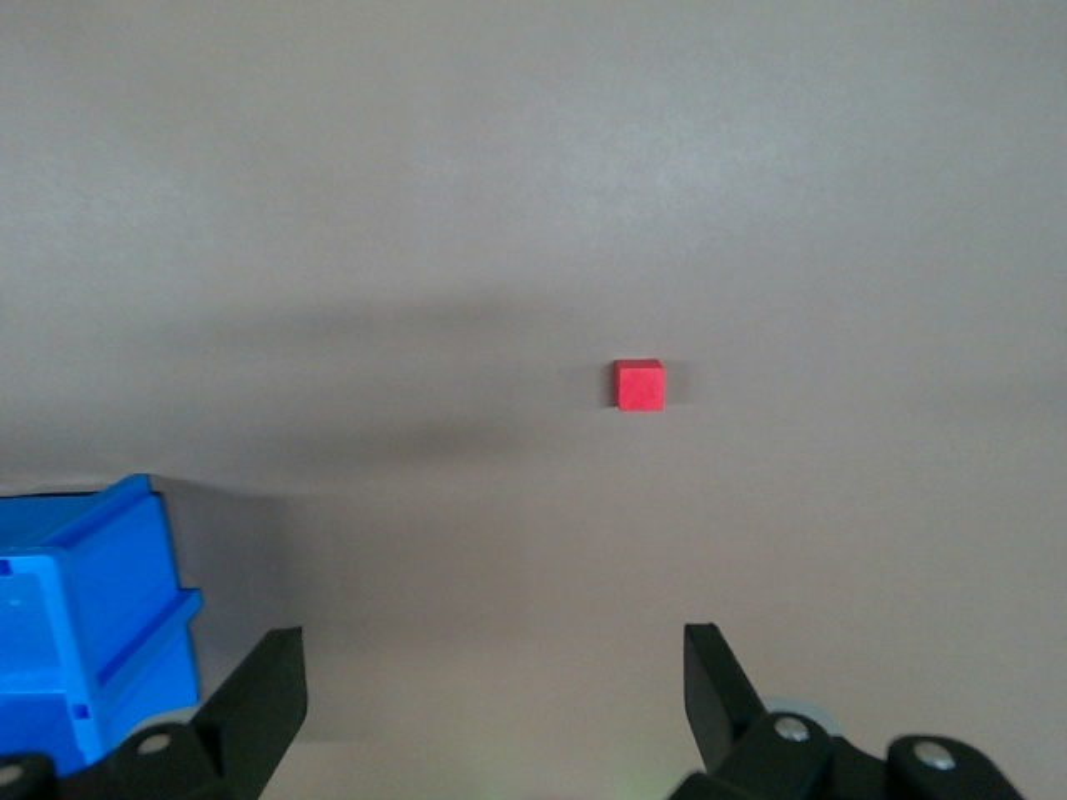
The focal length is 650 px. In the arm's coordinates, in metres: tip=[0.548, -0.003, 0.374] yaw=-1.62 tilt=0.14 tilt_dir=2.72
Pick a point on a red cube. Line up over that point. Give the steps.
Red cube: at (639, 375)
Going straight down, the gripper lands at: (544, 360)
Offset right in the image ≈ 0.074 m
Offset up in the image ≈ -0.006 m
Image right, in the arm's axes = (cos(yaw), sin(yaw)) = (cos(-1.62), sin(-1.62)) = (-0.049, -0.999)
Image up, in the arm's axes = (-sin(yaw), cos(yaw)) = (0.999, -0.049)
Move = offset right × image right + offset up × image up = 0.074 × (-0.049, -0.999) + (-0.006) × (0.999, -0.049) = (-0.010, -0.074) m
Target = tip + move = (0.548, -0.003) + (-0.010, -0.074) = (0.538, -0.077) m
Length of the move = √((-0.010)² + (-0.074)²) = 0.075 m
Lined up already (within 0.02 m)? 0.075 ≥ 0.02, so no
